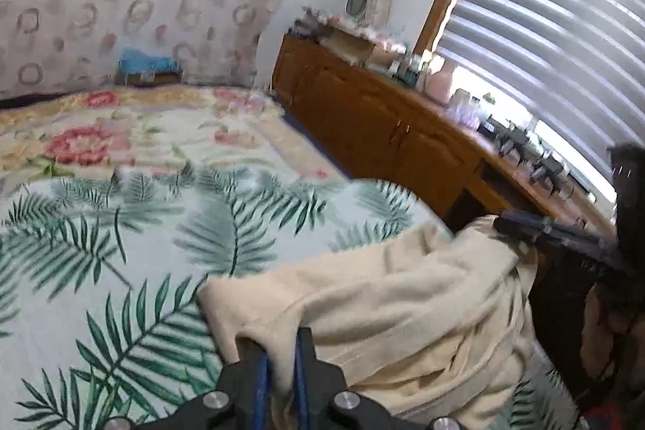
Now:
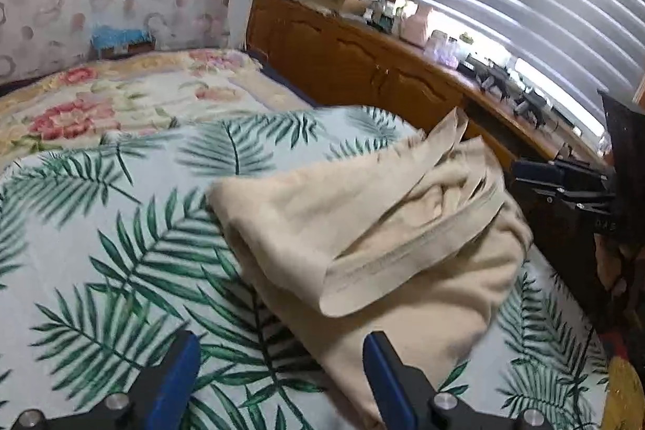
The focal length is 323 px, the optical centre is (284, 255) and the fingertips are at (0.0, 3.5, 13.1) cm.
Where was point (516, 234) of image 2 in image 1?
[520, 355]
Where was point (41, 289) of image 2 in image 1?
[28, 363]
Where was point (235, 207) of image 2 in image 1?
[223, 312]
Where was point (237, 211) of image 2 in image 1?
[225, 317]
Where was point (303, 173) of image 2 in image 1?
[303, 273]
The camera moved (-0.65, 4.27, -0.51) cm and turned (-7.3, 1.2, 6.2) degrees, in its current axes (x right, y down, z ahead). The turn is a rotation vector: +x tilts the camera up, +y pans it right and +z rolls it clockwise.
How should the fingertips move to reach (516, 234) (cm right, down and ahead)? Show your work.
Match in image 1: (520, 355)
Lens distortion: too large to triangulate
Depth ~ 20.6 cm
Right of the camera ~ 18.4 cm
Down from the camera ~ -1.6 cm
From the fingertips = (right, down, depth) - fingertips = (18.4, -1.6, 20.6) - (0.0, 3.5, 13.1) = (18.4, -5.1, 7.5) cm
Between the fingers? no
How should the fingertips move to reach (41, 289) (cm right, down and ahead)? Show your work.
Match in image 1: (28, 363)
Lens distortion: too large to triangulate
Depth ~ 14.5 cm
Right of the camera ~ -13.9 cm
Down from the camera ~ 1.9 cm
From the fingertips = (right, down, depth) - fingertips = (-13.9, 1.9, 14.5) - (0.0, 3.5, 13.1) = (-13.9, -1.6, 1.4) cm
Between the fingers? no
